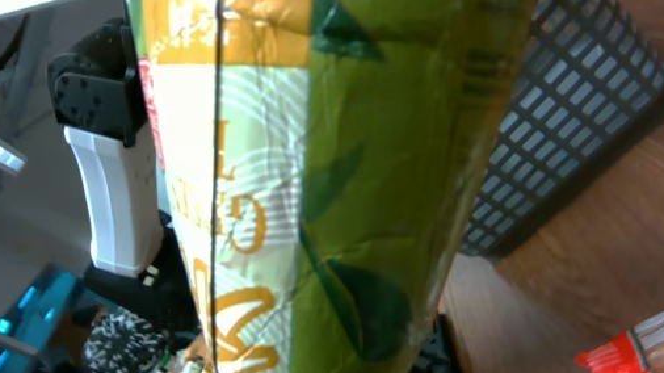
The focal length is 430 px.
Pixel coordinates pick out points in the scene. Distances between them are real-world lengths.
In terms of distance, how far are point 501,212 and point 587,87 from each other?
0.18 m

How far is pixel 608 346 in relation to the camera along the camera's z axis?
1.410 ft

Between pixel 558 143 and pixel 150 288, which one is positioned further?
pixel 558 143

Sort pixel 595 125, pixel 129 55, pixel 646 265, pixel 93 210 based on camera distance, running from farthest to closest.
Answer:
pixel 595 125 > pixel 646 265 > pixel 93 210 > pixel 129 55

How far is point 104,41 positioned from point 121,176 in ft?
0.33

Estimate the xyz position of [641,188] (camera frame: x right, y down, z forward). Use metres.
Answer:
(0.364, 0.003, 0.532)

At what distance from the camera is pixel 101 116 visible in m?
0.29

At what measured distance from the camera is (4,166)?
13.044 feet

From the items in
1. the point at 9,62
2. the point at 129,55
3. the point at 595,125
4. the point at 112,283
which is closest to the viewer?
the point at 129,55

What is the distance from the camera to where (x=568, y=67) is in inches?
19.97

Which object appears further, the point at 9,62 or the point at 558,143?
the point at 9,62

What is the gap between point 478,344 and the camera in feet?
1.98

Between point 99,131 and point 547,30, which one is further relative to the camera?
point 547,30

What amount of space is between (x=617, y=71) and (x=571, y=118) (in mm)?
71

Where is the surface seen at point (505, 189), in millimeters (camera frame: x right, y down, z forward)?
(223, 4, 568)

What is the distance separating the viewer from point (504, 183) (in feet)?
1.84

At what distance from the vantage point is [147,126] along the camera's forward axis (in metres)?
0.31

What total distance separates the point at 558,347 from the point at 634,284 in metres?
0.10

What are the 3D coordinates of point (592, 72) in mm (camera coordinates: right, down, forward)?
(299, -131, 516)

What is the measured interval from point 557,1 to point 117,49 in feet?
1.47

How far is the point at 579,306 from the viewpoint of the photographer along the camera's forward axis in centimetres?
51.1

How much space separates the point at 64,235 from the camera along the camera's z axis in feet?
13.76

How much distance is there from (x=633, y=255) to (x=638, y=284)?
3.6 centimetres
